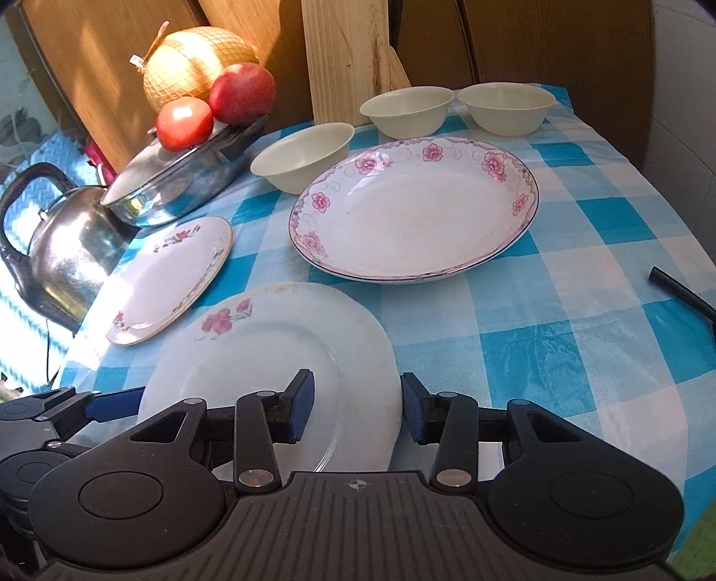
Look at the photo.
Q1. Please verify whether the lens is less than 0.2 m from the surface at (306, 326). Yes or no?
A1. Yes.

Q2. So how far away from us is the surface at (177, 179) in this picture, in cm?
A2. Close to 33.6 cm.

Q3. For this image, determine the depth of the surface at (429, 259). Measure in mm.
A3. Depth: 216 mm.

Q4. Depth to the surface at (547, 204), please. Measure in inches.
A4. 8.9 in, roughly.

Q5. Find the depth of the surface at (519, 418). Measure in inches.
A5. That's 3.0 in.

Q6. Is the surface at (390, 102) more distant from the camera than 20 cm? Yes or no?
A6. Yes.

